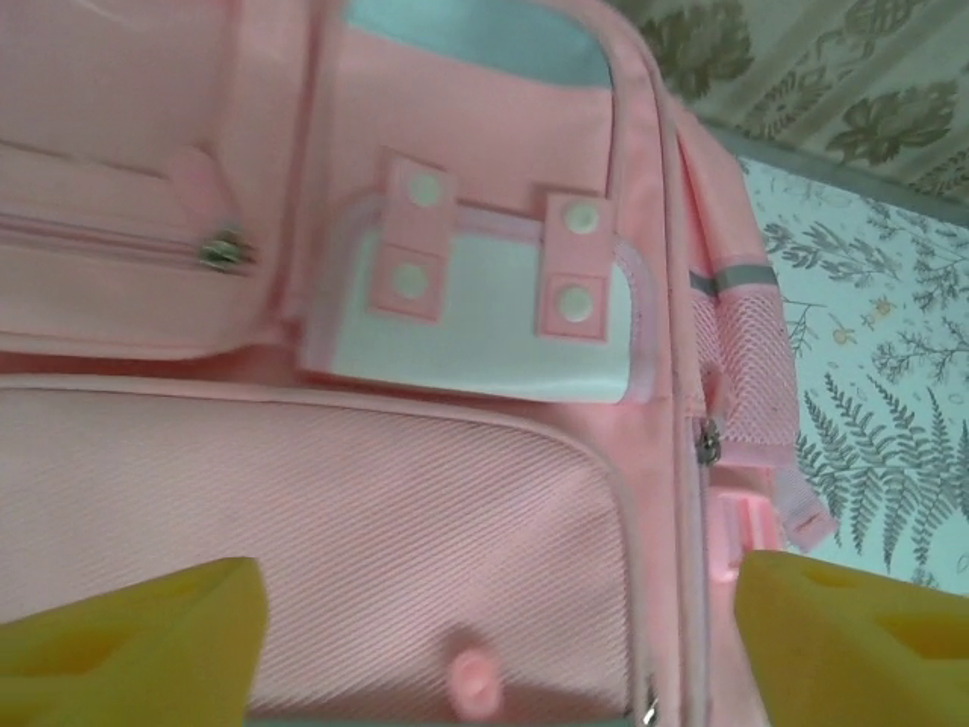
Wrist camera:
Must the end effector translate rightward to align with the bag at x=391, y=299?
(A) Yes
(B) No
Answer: (B) No
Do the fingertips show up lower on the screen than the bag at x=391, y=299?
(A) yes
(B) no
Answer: (A) yes
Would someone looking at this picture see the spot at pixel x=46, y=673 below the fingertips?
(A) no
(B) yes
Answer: (B) yes
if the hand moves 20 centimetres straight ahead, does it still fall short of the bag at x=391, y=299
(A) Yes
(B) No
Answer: (B) No
